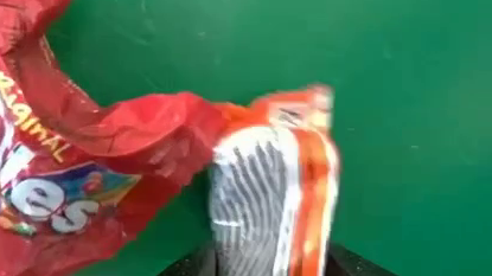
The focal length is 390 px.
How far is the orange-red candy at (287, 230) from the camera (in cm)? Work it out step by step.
Physical size ≈ 3.0 cm
Opposite edges: (212, 230), (330, 230)
Size in the image = 330 - 212 = 118 px
Depth = focal length × physical size / size in the image = 390 × 3.0 / 118 = 9.9 cm
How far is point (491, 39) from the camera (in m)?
0.125
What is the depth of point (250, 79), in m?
0.105
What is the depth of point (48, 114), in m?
0.071
